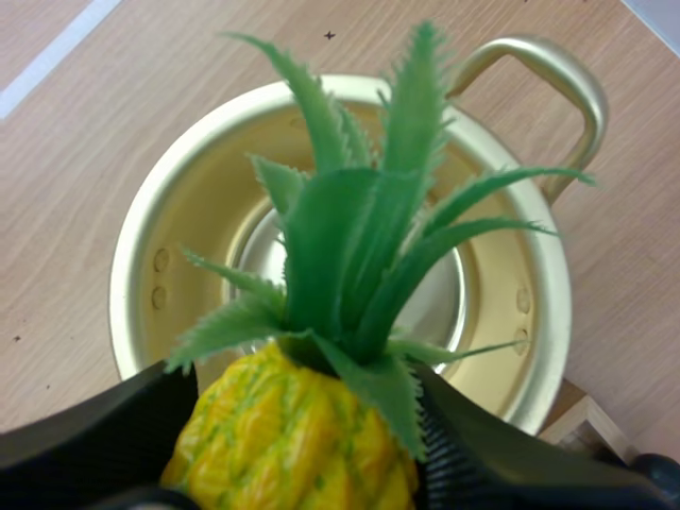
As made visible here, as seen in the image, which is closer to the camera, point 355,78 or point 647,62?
point 355,78

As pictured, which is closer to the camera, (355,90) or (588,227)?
(355,90)

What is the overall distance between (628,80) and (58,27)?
1.028 feet

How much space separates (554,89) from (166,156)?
18.9 centimetres

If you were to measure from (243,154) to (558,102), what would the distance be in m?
0.16

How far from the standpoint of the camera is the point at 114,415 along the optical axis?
0.08m

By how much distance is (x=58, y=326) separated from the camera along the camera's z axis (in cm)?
23.2

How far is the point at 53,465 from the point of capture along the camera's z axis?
2.61 inches

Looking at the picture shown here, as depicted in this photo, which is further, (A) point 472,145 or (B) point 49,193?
(B) point 49,193

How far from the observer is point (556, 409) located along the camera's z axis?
0.19 m

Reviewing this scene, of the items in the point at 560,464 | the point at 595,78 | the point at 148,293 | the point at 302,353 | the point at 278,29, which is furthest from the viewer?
the point at 278,29

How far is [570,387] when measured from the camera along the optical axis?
19.3 cm

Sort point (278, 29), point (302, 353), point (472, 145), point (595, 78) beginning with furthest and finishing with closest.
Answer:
point (278, 29) → point (595, 78) → point (472, 145) → point (302, 353)

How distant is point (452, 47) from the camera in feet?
0.70

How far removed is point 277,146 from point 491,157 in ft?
0.26

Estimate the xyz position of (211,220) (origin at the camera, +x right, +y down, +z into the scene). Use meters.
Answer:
(-0.061, -0.018, 0.191)

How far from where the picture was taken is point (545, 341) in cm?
13.6

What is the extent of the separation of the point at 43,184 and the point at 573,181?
29.1 centimetres

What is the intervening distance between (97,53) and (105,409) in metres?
0.23

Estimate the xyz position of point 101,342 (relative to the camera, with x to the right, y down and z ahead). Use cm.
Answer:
(-13.6, 4.7, 23.0)

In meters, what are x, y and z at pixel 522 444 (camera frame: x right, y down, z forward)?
(0.030, 0.031, 0.069)

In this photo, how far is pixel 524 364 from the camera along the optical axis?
13.9cm

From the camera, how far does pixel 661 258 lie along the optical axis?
7.94 inches
